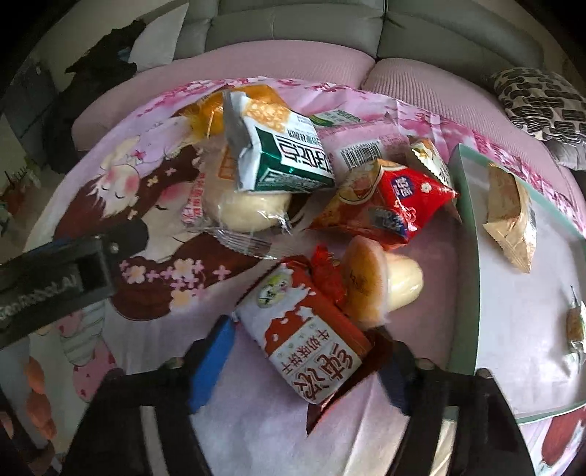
**From the camera, how far is the small red wrapped sweet at (326, 273)?**
105mm

**What's the distance to the red chip bag at (396, 205) from the camera position?**
99mm

**Please determine whether the cartoon-print cloth at (154, 264) is closer to the camera than the green-rimmed tray at (465, 256). True or false?**
False

**What's the camera's distance to the pudding cup at (381, 282)?**
92mm

**Compute the depth of the red-and-white snack box at (306, 333) in camera coordinates.**
96mm

**What's the camera depth reading for the green-and-white packet at (278, 154)?**
97mm

